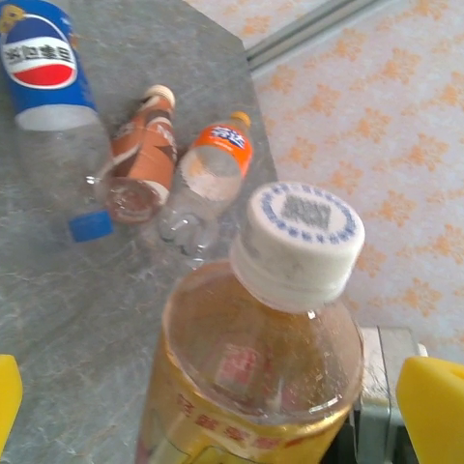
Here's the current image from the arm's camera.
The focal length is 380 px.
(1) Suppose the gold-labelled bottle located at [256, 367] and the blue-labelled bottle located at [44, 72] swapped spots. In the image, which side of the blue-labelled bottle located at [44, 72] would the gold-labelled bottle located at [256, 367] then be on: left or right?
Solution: left
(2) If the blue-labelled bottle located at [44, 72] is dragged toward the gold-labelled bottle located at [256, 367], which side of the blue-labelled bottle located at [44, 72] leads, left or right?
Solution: right
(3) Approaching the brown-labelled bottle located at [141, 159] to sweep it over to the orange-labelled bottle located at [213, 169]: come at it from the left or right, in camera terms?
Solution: left
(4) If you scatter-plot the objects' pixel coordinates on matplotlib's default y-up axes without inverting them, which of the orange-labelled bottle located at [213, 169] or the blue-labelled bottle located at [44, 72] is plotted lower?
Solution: the blue-labelled bottle
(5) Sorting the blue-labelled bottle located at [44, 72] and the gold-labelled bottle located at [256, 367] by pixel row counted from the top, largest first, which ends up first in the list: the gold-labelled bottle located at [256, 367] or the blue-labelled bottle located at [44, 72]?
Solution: the gold-labelled bottle
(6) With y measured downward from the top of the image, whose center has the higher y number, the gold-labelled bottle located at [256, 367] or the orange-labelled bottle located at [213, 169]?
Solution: the gold-labelled bottle
